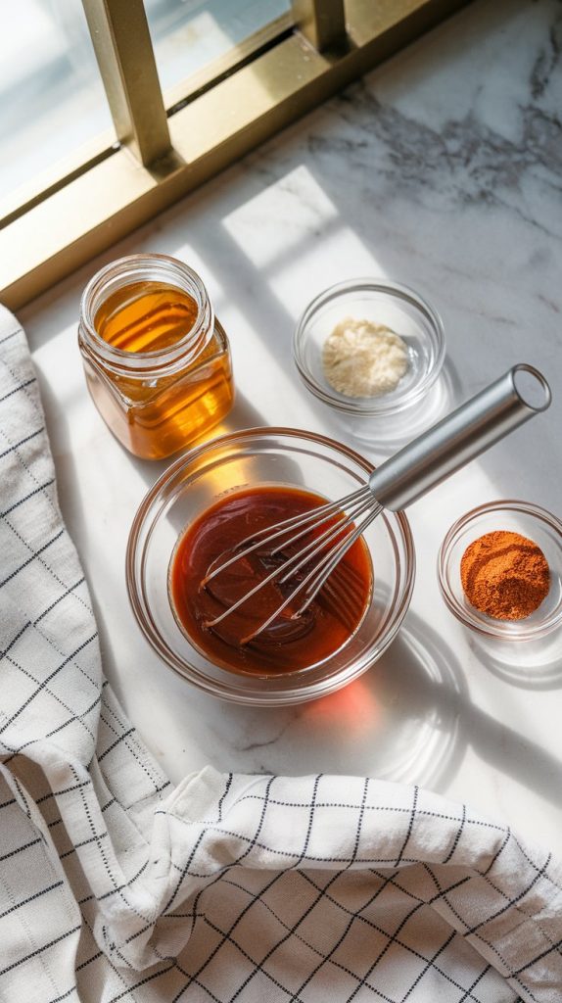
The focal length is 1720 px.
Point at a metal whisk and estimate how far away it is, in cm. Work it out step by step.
Position in the image: (388, 493)
Edges: (208, 625), (544, 378)
Size in pixels = sqrt((544 - 208)**2 + (625 - 378)**2) = 417 px
Physical size ~ 18.8 cm
Depth = focal length * physical size / size in pixels = 1720 * 18.8 / 417 = 77.5 cm
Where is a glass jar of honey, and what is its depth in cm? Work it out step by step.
Position in the image: (155, 354)
Edges: (130, 256), (176, 451)
Size in pixels = sqrt((176 - 130)**2 + (451 - 256)**2) = 200 px
Physical size ~ 10.3 cm
Depth = focal length * physical size / size in pixels = 1720 * 10.3 / 200 = 88.6 cm
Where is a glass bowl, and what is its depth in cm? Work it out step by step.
Position in the image: (251, 472)
Edges: (155, 485), (391, 639)
Size in pixels = sqrt((391 - 155)**2 + (639 - 485)**2) = 282 px
Physical size ~ 14.9 cm
Depth = focal length * physical size / size in pixels = 1720 * 14.9 / 282 = 90.9 cm
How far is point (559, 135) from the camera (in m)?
0.998
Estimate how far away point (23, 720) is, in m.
0.861
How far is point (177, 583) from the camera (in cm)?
89.4
